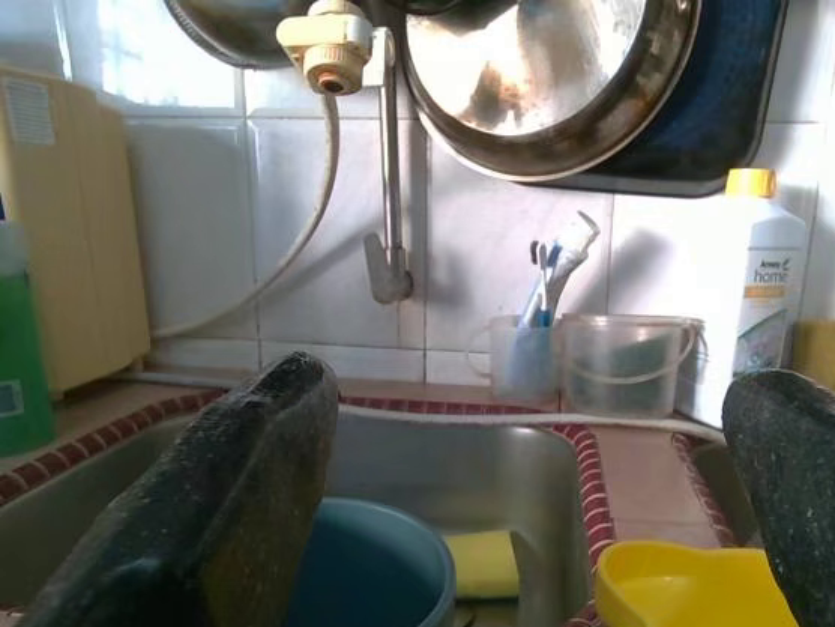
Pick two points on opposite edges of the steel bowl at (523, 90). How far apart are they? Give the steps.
Physical size ≈ 22.5 cm
Edge pixels: (412, 90), (669, 90)
Apparent size = 669 − 412 = 257 px
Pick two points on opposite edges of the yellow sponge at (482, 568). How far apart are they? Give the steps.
Physical size ≈ 6.4 cm
Edge pixels: (479, 532), (486, 598)
Apparent size = √((486 − 479)² + (598 − 532)²) = 66 px
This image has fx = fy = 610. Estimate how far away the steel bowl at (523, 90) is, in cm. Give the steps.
Distance = focal length × physical size ÷ apparent size = 610 × 22.5 ÷ 257 = 53.4 cm
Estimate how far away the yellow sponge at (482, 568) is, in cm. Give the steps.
Distance = focal length × physical size ÷ apparent size = 610 × 6.4 ÷ 66 = 59.2 cm
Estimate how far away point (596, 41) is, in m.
0.479
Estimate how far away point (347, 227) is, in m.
0.631
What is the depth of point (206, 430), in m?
0.067
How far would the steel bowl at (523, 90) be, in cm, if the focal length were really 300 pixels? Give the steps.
Distance = focal length × physical size ÷ apparent size = 300 × 22.5 ÷ 257 = 26.3 cm
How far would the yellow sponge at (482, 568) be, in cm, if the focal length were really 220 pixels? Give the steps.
Distance = focal length × physical size ÷ apparent size = 220 × 6.4 ÷ 66 = 21.3 cm
